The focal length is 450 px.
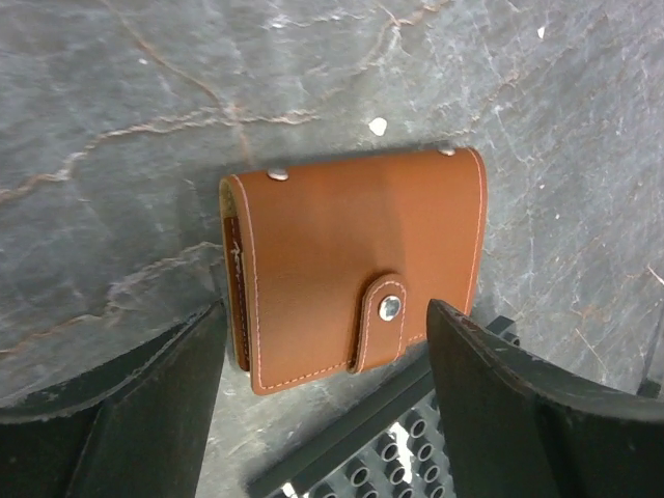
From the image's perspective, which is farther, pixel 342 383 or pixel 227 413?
pixel 342 383

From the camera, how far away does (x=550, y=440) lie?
0.206ft

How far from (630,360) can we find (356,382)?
285 millimetres

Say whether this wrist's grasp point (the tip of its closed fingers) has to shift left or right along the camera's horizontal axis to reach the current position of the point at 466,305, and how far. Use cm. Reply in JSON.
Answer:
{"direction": "right", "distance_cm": 6.1}

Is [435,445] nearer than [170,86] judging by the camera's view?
No

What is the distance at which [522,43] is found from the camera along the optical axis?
0.195m

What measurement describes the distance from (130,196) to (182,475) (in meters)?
0.075

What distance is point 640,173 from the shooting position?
284mm

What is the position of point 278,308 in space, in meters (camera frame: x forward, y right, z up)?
(0.143, -0.017, -0.019)

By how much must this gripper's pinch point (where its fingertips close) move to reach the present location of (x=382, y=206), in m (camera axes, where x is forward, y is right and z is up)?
(0.006, 0.020, 0.034)

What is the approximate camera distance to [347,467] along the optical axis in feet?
0.592

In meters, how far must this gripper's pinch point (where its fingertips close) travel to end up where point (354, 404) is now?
0.072

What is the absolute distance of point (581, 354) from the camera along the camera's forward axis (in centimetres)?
30.9

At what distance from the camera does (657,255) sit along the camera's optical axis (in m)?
0.333

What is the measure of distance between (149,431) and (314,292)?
74 millimetres

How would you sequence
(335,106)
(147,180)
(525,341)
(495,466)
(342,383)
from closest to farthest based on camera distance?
(495,466) → (147,180) → (335,106) → (342,383) → (525,341)

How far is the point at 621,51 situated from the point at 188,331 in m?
0.260

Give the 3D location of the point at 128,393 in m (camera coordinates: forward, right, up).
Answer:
(0.074, -0.034, -0.024)

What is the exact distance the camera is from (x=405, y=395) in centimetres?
19.8

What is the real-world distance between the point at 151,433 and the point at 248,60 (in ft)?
0.346

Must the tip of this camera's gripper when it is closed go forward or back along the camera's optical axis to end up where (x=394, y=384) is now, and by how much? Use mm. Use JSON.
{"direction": "forward", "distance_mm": 54}

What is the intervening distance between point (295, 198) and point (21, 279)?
78mm

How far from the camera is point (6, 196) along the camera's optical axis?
11.2cm

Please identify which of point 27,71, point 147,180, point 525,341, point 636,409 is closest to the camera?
point 636,409

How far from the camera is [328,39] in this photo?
0.147m

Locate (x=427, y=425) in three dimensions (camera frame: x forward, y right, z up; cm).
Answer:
(20.0, 4.3, -7.9)
